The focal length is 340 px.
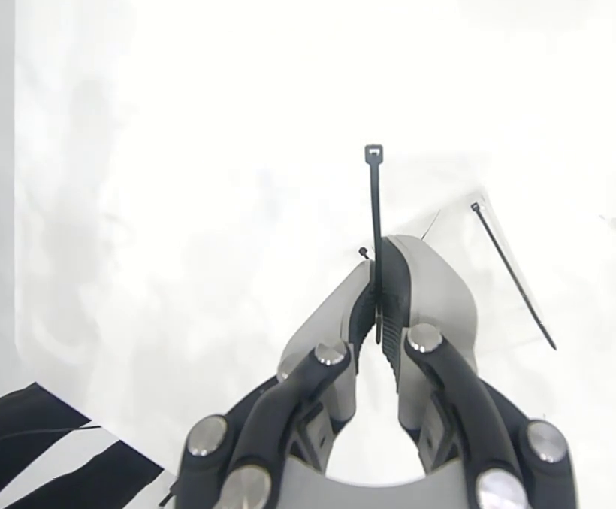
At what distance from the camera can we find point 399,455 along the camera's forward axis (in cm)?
26.4

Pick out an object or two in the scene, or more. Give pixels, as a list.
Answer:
- black zip tie [375,203]

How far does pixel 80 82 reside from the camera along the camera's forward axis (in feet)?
1.121

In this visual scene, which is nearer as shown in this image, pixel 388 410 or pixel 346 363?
pixel 346 363

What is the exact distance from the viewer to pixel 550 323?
0.190 metres

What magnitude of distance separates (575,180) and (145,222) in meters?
0.344

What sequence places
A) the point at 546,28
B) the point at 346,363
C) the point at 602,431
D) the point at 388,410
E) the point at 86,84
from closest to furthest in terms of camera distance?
the point at 346,363 < the point at 546,28 < the point at 602,431 < the point at 388,410 < the point at 86,84

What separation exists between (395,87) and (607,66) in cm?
11.9

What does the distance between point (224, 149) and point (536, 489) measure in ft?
0.926

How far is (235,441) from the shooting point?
0.075 metres

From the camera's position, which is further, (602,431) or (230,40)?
(230,40)

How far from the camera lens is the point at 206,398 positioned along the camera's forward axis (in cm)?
35.4

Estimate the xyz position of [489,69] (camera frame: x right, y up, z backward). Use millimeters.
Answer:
(108, 110, -182)

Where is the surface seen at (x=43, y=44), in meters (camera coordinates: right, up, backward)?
(-0.226, 0.185, -0.354)

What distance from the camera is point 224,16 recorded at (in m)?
0.262

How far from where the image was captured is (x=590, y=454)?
19.2 centimetres

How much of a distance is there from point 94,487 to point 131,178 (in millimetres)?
755

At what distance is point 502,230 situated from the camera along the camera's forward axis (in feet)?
0.637
